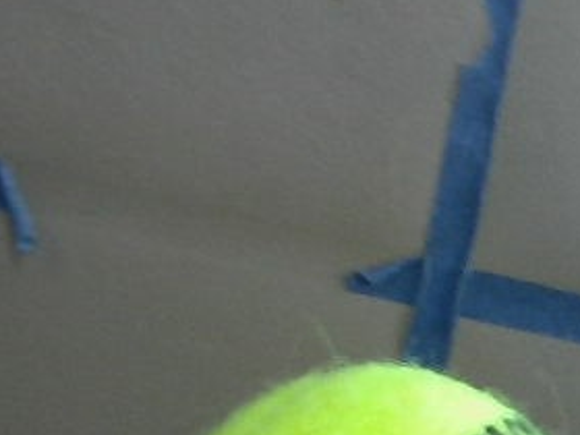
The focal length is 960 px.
### What is the distance between the camera and pixel (x=247, y=338)? (Unit: cm)
19.7cm

### How far away from the viewer does pixel (x=317, y=288) sit? (Unit: cm)
19.7cm

### what is distance of pixel (x=467, y=3) to the camera
(Unit: cm)
19.7cm

